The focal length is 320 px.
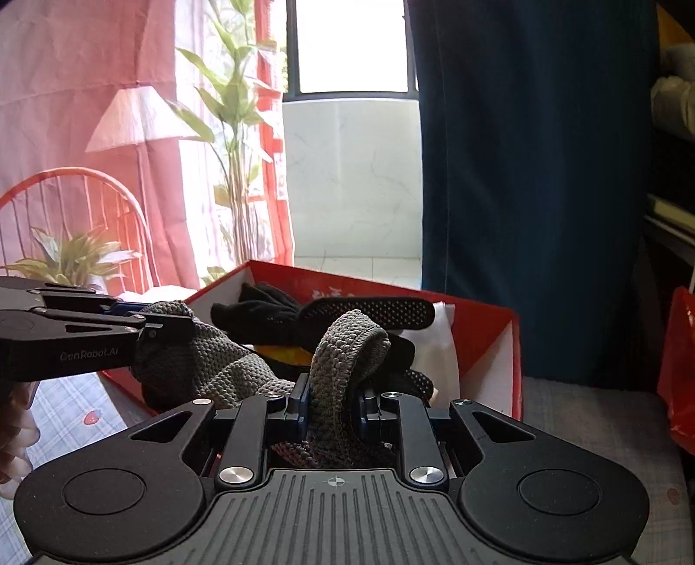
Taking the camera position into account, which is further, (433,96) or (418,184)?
(418,184)

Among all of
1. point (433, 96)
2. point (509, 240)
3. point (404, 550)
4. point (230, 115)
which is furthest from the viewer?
point (230, 115)

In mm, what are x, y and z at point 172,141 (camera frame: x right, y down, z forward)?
(-344, -352, 575)

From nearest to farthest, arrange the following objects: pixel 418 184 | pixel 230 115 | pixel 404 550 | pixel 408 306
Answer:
1. pixel 404 550
2. pixel 408 306
3. pixel 230 115
4. pixel 418 184

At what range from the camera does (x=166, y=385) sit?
186 mm

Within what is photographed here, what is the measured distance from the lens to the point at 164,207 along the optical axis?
2.019 feet

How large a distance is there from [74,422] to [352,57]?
214.4 centimetres

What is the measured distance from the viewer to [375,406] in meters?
0.099

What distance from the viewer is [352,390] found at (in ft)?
0.375

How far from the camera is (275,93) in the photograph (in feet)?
2.630

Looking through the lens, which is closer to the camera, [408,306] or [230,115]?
[408,306]

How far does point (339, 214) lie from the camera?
1.976 meters

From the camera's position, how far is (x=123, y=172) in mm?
496

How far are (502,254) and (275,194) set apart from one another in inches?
29.67

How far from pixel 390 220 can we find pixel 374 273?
370mm

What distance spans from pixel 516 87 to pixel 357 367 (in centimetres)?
32.7

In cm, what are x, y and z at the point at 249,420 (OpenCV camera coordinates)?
(-2.1, 3.0, 7.9)

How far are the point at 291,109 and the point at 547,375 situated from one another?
6.307 ft

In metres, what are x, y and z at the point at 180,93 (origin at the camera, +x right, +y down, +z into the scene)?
(-0.330, -0.461, 0.543)

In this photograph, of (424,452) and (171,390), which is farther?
(171,390)

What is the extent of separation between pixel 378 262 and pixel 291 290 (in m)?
1.672

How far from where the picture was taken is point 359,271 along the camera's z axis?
1.887m

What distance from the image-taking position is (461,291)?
395 millimetres
